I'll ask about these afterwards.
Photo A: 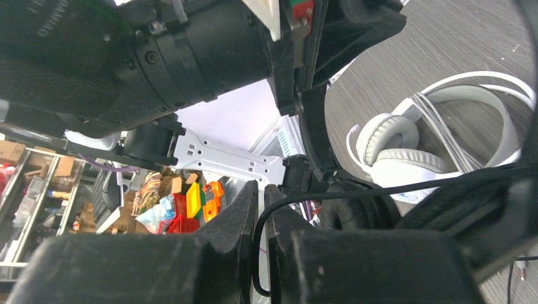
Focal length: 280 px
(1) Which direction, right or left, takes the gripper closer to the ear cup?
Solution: right
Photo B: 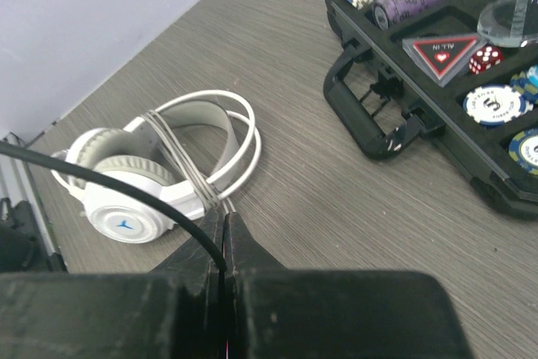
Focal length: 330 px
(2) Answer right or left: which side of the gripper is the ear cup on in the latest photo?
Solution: left
